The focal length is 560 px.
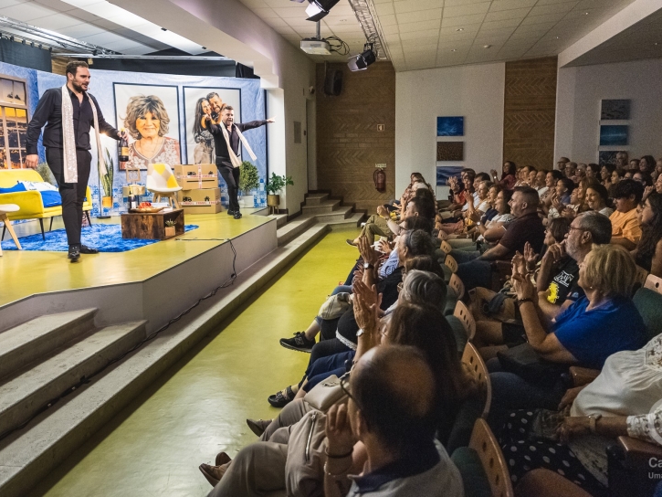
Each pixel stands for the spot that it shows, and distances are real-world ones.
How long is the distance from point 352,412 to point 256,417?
2.20 meters

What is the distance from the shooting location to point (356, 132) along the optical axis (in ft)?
42.6

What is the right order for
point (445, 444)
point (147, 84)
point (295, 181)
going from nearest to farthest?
point (445, 444)
point (147, 84)
point (295, 181)

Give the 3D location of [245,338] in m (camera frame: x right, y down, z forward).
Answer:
(-0.74, 0.78, 4.85)

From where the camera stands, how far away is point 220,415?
3400 mm

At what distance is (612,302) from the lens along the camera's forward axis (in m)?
2.33

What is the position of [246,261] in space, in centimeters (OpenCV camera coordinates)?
(-107, 17, 713)

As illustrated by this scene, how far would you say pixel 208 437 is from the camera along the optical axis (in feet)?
10.3

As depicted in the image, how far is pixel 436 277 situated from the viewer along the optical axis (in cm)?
245

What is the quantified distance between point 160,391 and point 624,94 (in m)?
10.5

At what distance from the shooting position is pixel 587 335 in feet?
7.57

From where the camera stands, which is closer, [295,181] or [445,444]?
[445,444]

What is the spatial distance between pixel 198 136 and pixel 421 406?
9709mm

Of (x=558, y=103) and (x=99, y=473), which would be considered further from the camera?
(x=558, y=103)

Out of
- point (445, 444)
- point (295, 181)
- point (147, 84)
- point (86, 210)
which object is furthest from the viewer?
point (295, 181)

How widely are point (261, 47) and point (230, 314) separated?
17.2 ft

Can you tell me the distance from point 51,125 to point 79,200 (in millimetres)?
730

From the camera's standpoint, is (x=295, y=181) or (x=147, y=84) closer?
(x=147, y=84)

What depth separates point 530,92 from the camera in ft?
38.0

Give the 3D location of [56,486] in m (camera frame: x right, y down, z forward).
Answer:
(-1.32, 1.14, 2.72)

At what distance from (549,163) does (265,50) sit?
6.39 m

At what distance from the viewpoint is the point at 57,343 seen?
3.81 metres

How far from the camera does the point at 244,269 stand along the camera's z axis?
6993 mm
